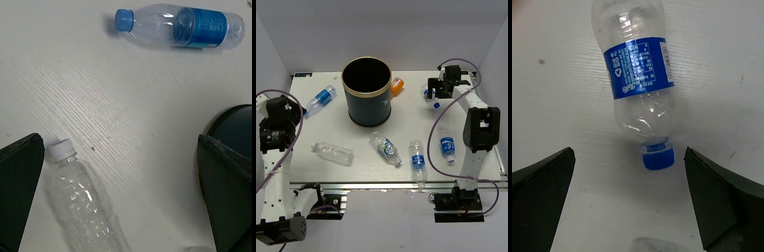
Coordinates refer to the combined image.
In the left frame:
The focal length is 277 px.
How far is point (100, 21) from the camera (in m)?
0.43
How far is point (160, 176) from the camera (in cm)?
45.4
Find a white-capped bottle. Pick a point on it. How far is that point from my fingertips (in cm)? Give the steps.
Where the fingertips would meet: at (119, 141), depth ≈ 14.9 cm
White-capped bottle: at (89, 216), depth ≈ 40.5 cm
Ahead = object depth - fingertip depth = 40.5 - 14.9 = 25.6 cm
Right of the fingertips ≈ -5.3 cm
Down from the fingertips ≈ 14.0 cm
Distance = √(ahead² + right² + down²) = √(25.6² + (-5.3)² + 14.0²) = 29.7 cm
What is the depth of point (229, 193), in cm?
10.0
